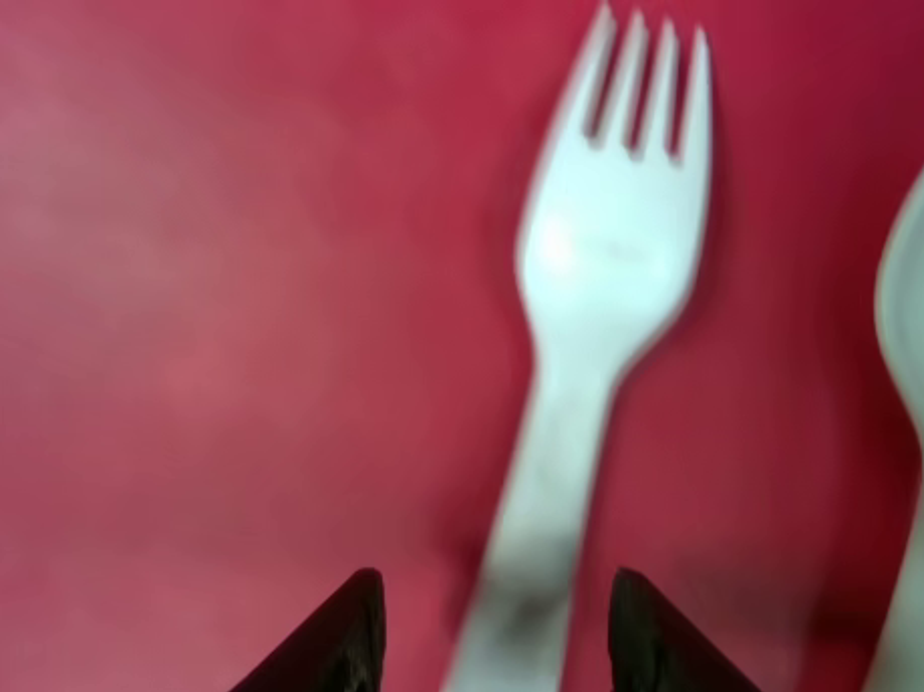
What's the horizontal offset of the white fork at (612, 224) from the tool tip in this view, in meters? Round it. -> Should be 0.02 meters right.
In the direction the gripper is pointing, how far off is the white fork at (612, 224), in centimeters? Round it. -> 3 centimeters or so.
